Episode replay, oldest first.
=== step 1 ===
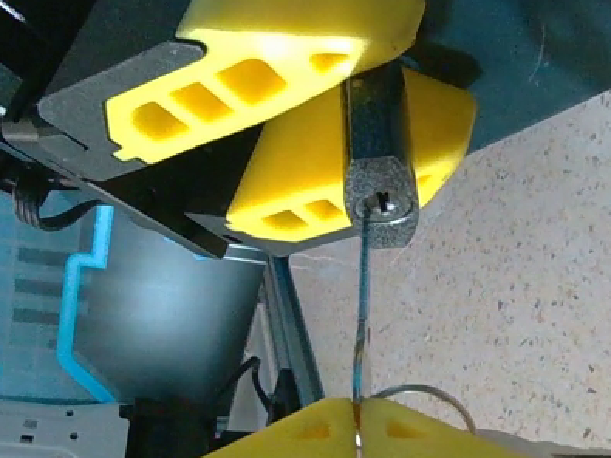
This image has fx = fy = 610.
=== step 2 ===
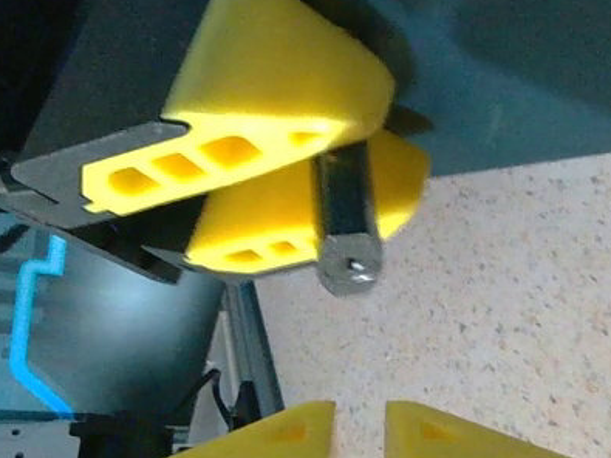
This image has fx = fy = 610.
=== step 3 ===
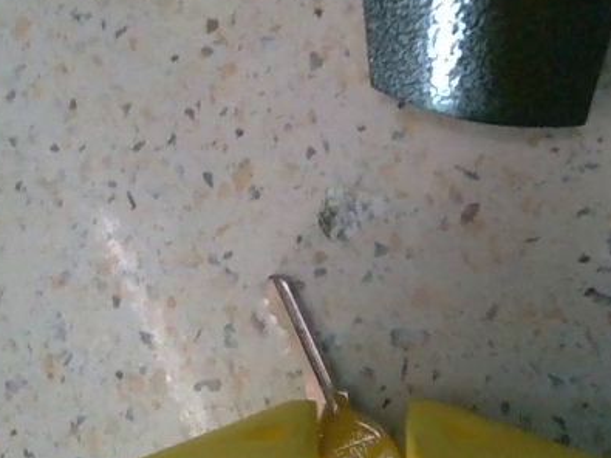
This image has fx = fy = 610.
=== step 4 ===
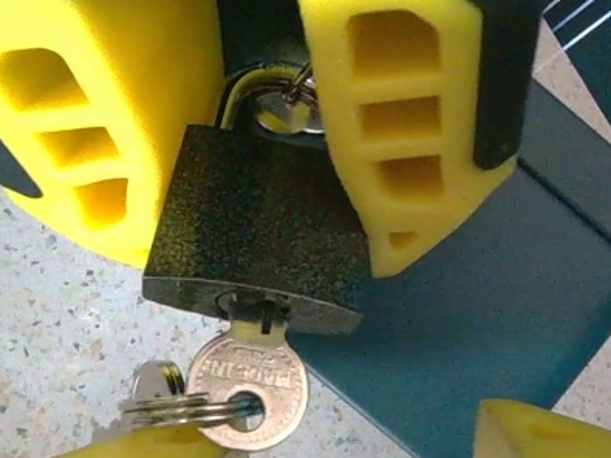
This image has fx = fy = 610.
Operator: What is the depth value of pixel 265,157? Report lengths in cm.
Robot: Around 8.1cm.
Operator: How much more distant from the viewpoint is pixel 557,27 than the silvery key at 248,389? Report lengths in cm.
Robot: About 40.9cm further away.
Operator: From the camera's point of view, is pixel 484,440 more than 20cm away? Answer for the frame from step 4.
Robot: Nope
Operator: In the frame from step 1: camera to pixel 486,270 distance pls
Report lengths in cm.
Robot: Maybe 28.4cm.
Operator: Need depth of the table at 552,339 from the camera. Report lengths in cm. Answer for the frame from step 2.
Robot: Its depth is about 20.6cm.
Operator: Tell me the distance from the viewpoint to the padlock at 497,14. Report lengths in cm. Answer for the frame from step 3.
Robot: The depth is 6.9cm.
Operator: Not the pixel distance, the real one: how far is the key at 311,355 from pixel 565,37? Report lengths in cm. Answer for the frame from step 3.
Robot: Close to 6.0cm.
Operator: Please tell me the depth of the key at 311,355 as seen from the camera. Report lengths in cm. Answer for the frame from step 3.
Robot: Around 9.9cm.
